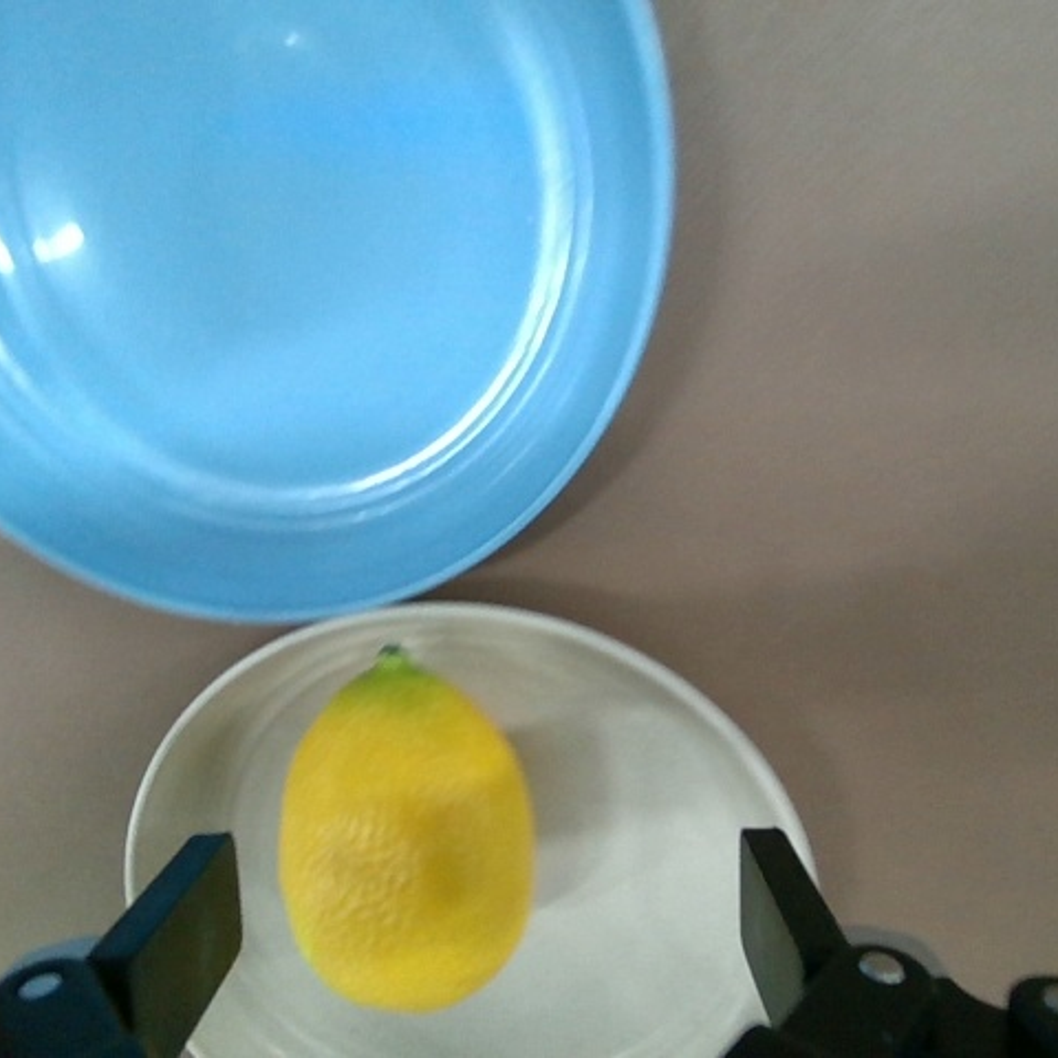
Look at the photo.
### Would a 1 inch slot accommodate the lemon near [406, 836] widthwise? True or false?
False

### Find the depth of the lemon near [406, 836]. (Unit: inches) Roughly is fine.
About 8 inches

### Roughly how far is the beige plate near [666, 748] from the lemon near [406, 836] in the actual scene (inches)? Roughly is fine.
About 3 inches

